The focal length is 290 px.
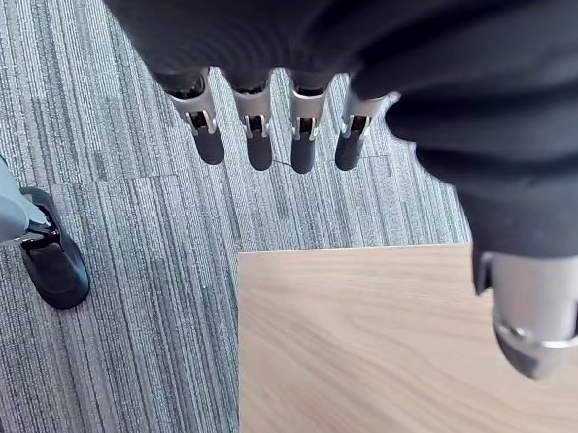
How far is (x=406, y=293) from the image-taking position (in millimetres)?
232

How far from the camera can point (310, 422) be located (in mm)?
339

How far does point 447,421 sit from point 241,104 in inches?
9.55

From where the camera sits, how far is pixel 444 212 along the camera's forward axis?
1.027 metres

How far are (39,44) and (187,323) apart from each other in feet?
1.739

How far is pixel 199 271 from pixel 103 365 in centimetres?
20.7

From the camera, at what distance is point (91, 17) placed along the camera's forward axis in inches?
20.68

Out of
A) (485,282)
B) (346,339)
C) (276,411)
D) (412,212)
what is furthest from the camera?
(412,212)

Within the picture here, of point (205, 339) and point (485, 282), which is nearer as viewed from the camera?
point (485, 282)

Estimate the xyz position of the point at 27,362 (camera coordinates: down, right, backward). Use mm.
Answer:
(214, -382, -429)

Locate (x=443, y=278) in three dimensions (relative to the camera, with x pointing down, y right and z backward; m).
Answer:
(0.043, 0.109, -0.206)

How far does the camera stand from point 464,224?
3.569 feet

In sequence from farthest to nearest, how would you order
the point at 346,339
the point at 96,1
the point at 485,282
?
the point at 96,1 → the point at 346,339 → the point at 485,282

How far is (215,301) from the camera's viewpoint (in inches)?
22.69

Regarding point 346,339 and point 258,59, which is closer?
point 258,59

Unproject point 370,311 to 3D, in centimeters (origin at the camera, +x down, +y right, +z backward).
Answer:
(8.5, 7.4, -26.4)

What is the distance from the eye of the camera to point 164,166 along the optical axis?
1.833 ft

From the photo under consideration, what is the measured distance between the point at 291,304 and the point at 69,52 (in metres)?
0.554

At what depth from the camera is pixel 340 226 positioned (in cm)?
76.9

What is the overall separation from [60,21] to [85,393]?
2.002 ft

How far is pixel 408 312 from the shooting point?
22.9cm

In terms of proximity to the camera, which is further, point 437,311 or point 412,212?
point 412,212

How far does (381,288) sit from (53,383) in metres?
0.509
